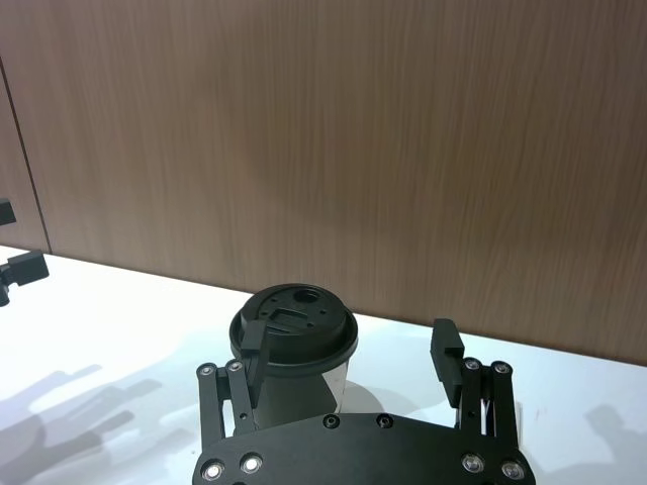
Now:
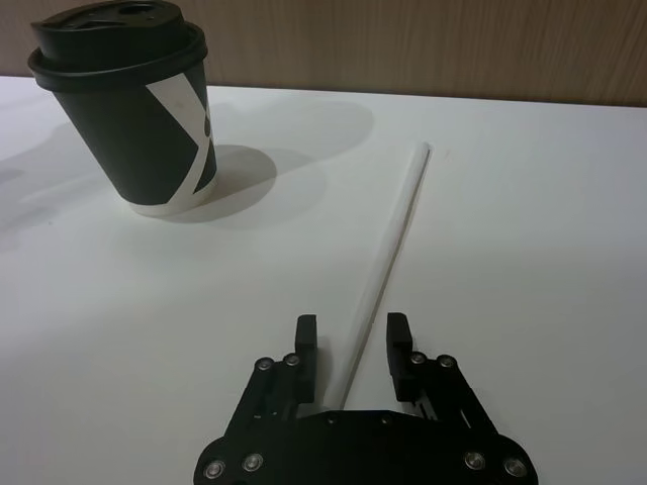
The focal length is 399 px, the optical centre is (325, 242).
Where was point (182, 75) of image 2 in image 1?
[344, 362]
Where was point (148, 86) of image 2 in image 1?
[323, 374]
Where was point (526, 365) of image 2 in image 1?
out of view
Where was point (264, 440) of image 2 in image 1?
on the gripper
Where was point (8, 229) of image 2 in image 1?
[156, 453]
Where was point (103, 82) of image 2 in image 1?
[295, 372]
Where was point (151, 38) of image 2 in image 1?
[330, 338]
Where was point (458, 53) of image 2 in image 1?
[532, 311]
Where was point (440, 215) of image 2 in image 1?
out of view
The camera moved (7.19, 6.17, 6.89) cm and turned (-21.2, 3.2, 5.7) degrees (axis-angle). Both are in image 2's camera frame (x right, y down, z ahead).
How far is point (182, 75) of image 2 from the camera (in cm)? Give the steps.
Same point in image 1: (344, 362)
Lens distortion: small
With the camera's turn undone = (344, 362) rotated by (21.2, -3.2, -5.7) degrees = (325, 210)
Shift in x = 325 - 182 = 143 px
Pixels from centre = 325 - 325 = 0 px
Depth = (focal length * move right - pixels from centre * move ahead) / shift = (399 * 7.19 - 0 * 6.89) / 143 = (2868.81 - 0) / 143 = 2868.81 / 143 = 20.1 cm
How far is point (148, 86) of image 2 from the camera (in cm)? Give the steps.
Same point in image 1: (323, 374)
Lens distortion: small
With the camera's turn undone = (323, 374) rotated by (21.2, -3.2, -5.7) degrees = (306, 223)
Shift in x = 306 - 148 = 158 px
Pixels from centre = 306 - 325 = -19 px
Depth = (focal length * move right - pixels from centre * move ahead) / shift = (399 * 7.19 - (-19) * 6.89) / 158 = (2868.81 - (-130.91)) / 158 = 2999.72 / 158 = 19.0 cm
